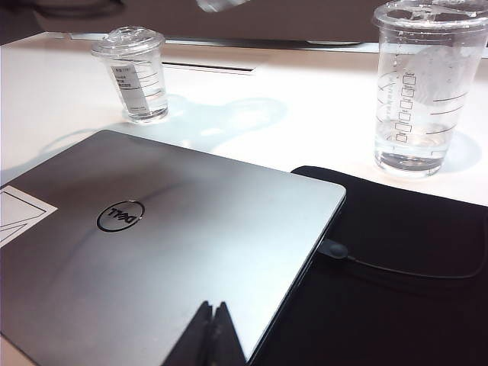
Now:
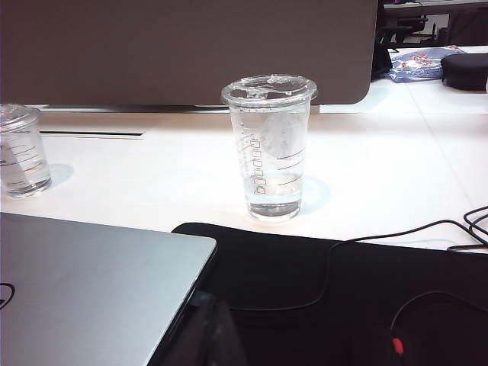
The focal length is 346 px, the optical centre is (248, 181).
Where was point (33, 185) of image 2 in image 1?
[152, 112]
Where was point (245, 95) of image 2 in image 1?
[408, 16]
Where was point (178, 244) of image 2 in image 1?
[303, 187]
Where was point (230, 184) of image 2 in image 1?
[352, 130]
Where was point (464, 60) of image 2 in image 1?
out of view
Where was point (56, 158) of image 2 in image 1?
[170, 89]
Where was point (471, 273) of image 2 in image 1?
out of view
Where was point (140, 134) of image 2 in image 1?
[250, 70]
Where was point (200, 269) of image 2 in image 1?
[329, 217]
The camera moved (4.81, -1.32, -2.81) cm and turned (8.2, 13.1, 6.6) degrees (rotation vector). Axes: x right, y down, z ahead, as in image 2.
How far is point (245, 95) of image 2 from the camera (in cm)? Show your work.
Same point in image 1: (408, 16)
Lens distortion: small
With the camera's turn undone = (408, 16) rotated by (-8.2, -13.1, -6.6) degrees = (299, 71)
Disparity in x = 299 - 245 = 54 px
Pixels from centre = 299 - 248 = 51 px
Depth = (focal length × move right - pixels from centre × move ahead) / disparity = (346 × 4.81 - 51 × (-2.81)) / 54 = (1664.26 - (-143.31)) / 54 = 1807.57 / 54 = 33.5 cm
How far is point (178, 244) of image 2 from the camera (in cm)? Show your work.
Same point in image 1: (303, 187)
Lens distortion: small
With the camera's turn undone = (303, 187) rotated by (-8.2, -13.1, -6.6) degrees = (227, 235)
Disparity in x = 227 - 178 = 49 px
Pixels from centre = 227 - 248 = -21 px
Depth = (focal length × move right - pixels from centre × move ahead) / disparity = (346 × 4.81 - (-21) × (-2.81)) / 49 = (1664.26 - 59.01) / 49 = 1605.25 / 49 = 32.8 cm
